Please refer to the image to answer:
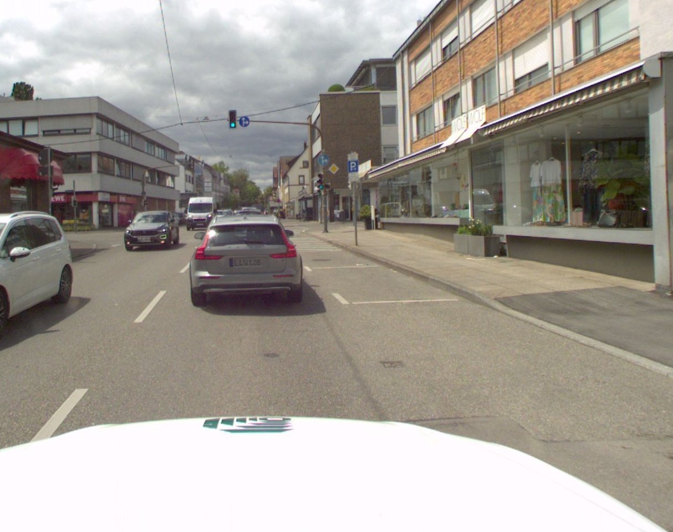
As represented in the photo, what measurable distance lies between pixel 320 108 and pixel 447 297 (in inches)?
1505

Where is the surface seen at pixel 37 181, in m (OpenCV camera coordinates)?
(-11.51, -3.13, 18.80)

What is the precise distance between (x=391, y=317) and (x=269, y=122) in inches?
870

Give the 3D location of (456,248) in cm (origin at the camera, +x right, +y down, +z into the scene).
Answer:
(323, -56, 1626)

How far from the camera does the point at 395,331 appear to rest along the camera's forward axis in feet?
23.1

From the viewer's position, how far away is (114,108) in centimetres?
4988

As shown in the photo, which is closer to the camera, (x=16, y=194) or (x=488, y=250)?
(x=488, y=250)

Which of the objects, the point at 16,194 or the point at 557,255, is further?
the point at 16,194

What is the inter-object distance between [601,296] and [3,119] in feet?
175

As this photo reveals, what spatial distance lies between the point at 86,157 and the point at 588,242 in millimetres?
46468

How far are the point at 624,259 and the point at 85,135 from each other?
47.1 meters

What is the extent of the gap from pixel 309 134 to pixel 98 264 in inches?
1677

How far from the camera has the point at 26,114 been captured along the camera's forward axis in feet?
149

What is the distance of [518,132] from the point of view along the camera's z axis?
43.2 ft

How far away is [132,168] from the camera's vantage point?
2265 inches

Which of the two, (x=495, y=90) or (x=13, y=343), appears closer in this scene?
(x=13, y=343)

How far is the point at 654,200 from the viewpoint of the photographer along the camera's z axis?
881cm

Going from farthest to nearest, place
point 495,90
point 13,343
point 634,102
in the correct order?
point 495,90 > point 634,102 > point 13,343

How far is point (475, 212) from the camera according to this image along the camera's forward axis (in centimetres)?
1637

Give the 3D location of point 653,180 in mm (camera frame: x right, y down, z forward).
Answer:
(4509, -1290, 8809)

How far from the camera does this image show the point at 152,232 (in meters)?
20.3

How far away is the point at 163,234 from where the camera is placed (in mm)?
20470

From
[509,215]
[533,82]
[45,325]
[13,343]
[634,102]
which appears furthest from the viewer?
[533,82]
